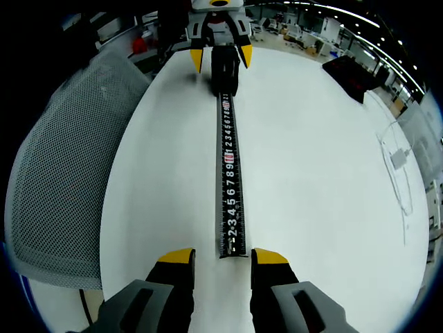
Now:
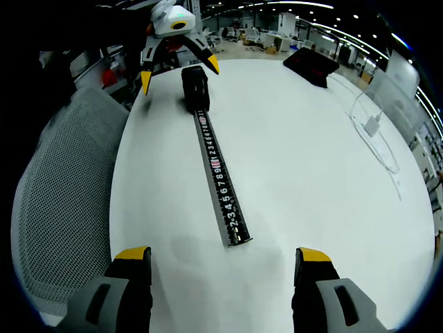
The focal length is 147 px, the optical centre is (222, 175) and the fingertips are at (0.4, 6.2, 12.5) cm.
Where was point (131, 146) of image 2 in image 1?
[144, 118]
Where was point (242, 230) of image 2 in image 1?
[239, 243]
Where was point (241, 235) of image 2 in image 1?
[237, 247]
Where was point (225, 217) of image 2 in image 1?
[224, 223]
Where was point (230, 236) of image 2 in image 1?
[224, 246]
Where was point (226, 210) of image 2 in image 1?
[228, 215]
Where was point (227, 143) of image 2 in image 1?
[247, 137]
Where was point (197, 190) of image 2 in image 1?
[202, 183]
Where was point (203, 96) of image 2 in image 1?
[231, 79]
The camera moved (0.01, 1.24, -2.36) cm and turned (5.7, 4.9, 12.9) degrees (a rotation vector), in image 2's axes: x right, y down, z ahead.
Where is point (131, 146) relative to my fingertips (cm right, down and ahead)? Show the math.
Same point in image 1: (144, 118)
Lens distortion: too large to triangulate
Depth ≈ 23.2 cm
Right of the camera ≈ -17.2 cm
Down from the camera ≈ -5.6 cm
From the fingertips = (right, down, depth) - fingertips = (-17.2, -5.6, 23.2) - (0.4, 6.2, 12.5) = (-17.6, -11.8, 10.7) cm
Between the fingers? no
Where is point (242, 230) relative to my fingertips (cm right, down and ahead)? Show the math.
Same point in image 1: (239, 243)
Lens distortion: small
With the camera's turn undone = (239, 243) rotated by (-5.7, -4.9, -12.9) degrees = (244, 256)
Shift in y = 256 - 230 = 26 px
Pixels from centre = 256 - 175 = 81 px
Depth = (focal length · move down - pixels from centre · move ahead) / shift = (147 · 1.24 - 81 · (-2.36)) / 26 = (182.28 - (-191.16)) / 26 = 373.44 / 26 = 14.4 cm
Right of the camera ≈ 2.0 cm
Down from the camera ≈ 5.6 cm
From the fingertips = (right, down, depth) - fingertips = (2.0, 5.6, 14.4) - (0.4, 6.2, 12.5) = (1.6, -0.6, 1.9) cm
Between the fingers? no
